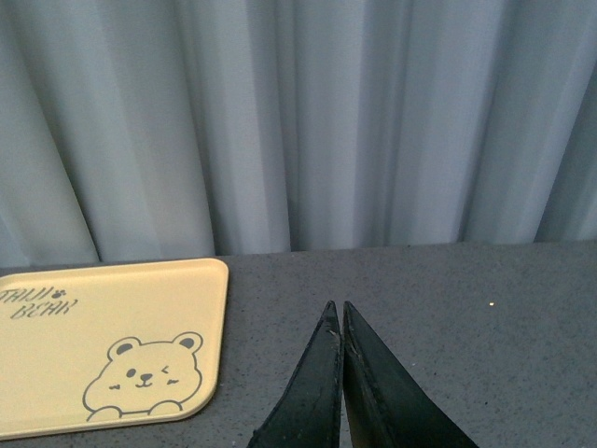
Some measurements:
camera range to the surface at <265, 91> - 0.415 m
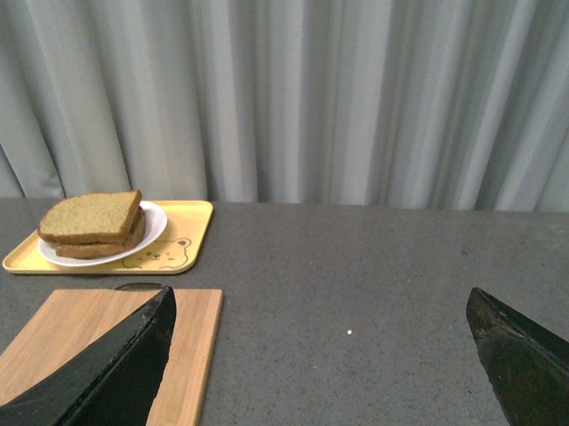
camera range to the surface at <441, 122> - 0.655 m
